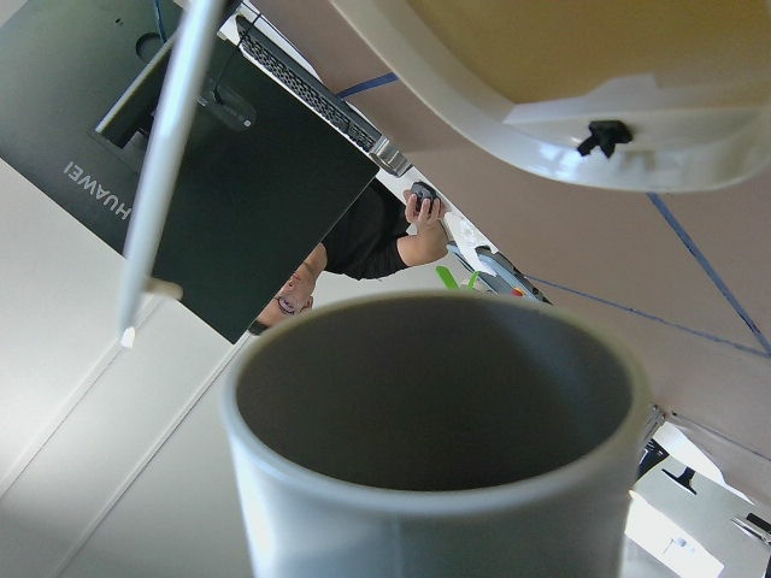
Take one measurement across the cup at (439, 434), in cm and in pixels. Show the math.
Real span ≈ 7.9 cm
Opposite edges: (229, 434), (642, 434)
Apparent span = 642 - 229 = 413 px
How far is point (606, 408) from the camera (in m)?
0.133
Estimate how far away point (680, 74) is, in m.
0.140
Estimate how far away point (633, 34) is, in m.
0.158
